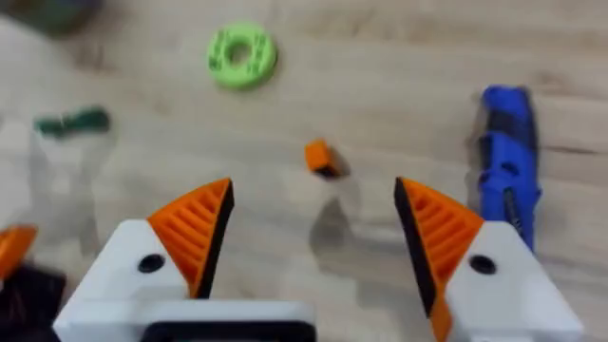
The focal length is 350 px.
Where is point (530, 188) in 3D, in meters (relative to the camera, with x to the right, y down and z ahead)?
(0.212, 0.022, 0.331)

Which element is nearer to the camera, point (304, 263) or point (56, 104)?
point (304, 263)

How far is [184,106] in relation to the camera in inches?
18.15

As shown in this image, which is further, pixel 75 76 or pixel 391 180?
pixel 75 76

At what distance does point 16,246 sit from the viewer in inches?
10.64

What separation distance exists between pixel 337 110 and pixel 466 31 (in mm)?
174

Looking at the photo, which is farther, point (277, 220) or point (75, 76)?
point (75, 76)

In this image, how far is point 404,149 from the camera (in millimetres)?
395

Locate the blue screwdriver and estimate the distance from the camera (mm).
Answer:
[508, 152], 339 mm

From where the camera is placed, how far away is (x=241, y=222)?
421 mm

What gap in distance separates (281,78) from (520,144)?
276mm

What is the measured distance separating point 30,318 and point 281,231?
329 mm

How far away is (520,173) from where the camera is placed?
1.088ft

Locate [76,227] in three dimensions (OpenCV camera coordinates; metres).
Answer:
(-0.312, 0.083, 0.467)

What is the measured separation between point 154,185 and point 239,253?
0.481ft

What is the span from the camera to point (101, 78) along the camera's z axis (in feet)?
1.627

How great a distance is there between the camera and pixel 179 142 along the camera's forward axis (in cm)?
45.4

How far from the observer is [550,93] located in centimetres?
37.4
